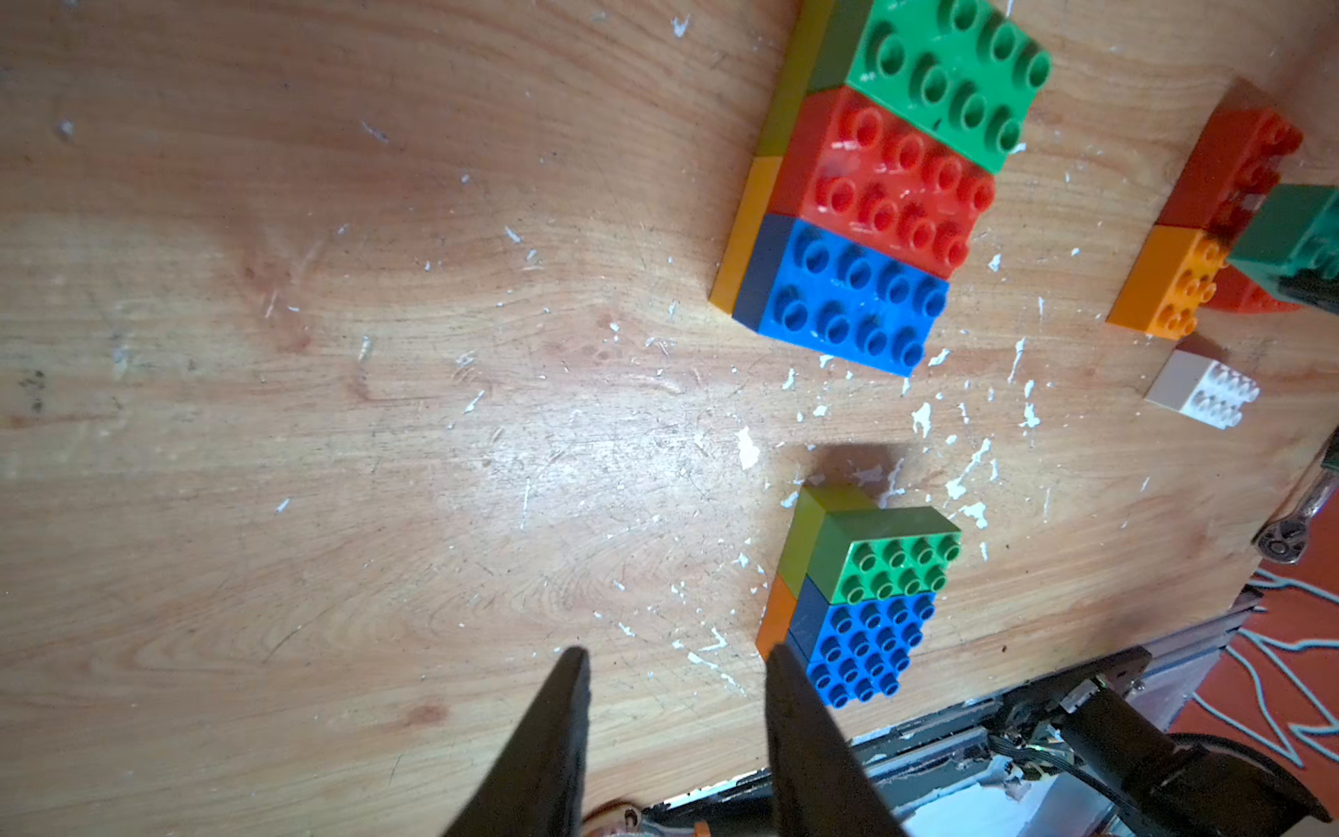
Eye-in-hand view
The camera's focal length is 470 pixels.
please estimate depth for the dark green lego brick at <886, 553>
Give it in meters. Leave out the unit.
0.200
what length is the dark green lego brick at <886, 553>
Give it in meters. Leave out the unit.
0.067
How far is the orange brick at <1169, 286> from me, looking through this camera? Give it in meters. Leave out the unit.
0.230
